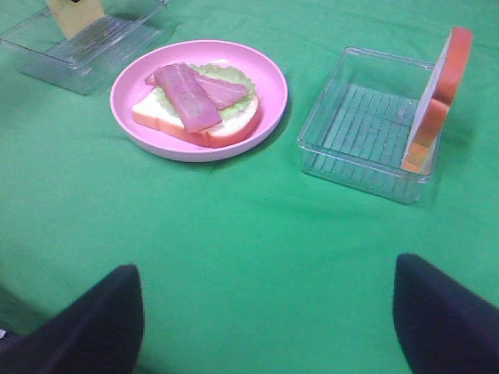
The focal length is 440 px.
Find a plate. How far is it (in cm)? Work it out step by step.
Location: (130, 90)
Endpoints: (110, 101), (286, 101)
Size in pixels = 286 − 110 = 176 px
Physical size ≈ 20.2 cm
Depth = focal length × physical size ÷ size in pixels = 440 × 20.2 ÷ 176 = 50.5 cm
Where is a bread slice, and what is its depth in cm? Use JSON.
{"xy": [153, 112], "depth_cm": 50.3}
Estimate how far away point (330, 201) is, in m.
0.450
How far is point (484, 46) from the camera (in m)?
0.636
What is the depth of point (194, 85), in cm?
51.1
